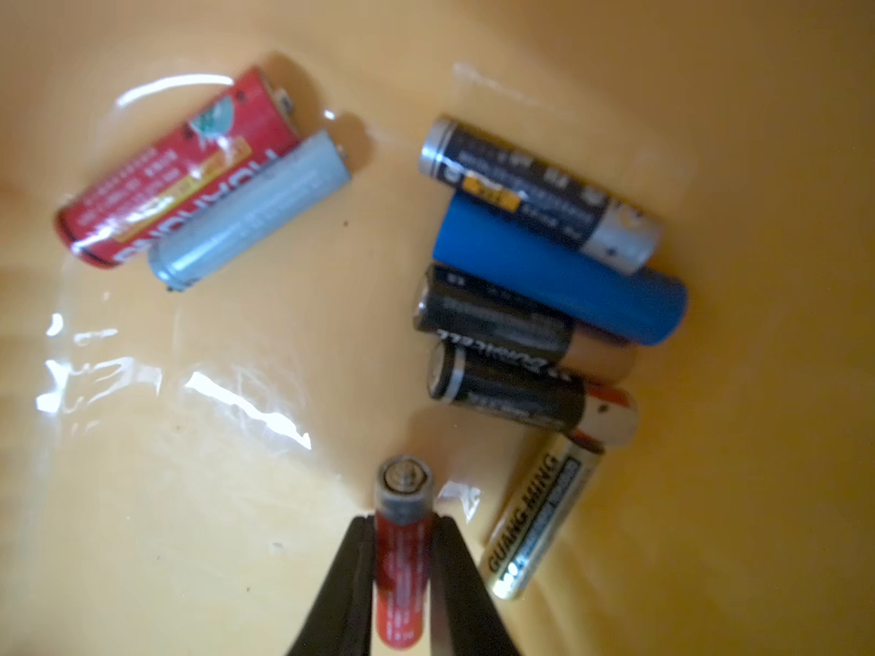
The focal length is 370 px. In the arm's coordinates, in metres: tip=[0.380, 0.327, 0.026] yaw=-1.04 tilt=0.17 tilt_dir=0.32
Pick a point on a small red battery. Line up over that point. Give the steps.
Small red battery: pixel (401, 573)
Spot straight below the gripper: (398, 535)
Error right in the picture ≈ 0.001 m
Error up in the picture ≈ -0.003 m
Picture right, in the arm's axes = (cos(yaw), sin(yaw)) = (cos(-1.04), sin(-1.04)) = (0.506, -0.862)
Picture up, in the arm's axes = (-sin(yaw), cos(yaw)) = (0.862, 0.506)
Move = error right × picture right + error up × picture up = 0.001 × (0.506, -0.862) + (-0.003) × (0.862, 0.506) = (-0.002, -0.002) m
Goal = tip + move = (0.380, 0.327) + (-0.002, -0.002) = (0.378, 0.325) m
Length of the move = √((-0.002)² + (-0.002)²) = 0.003 m
Lined up before moving (within 0.02 m)? 0.003 < 0.02, so yes
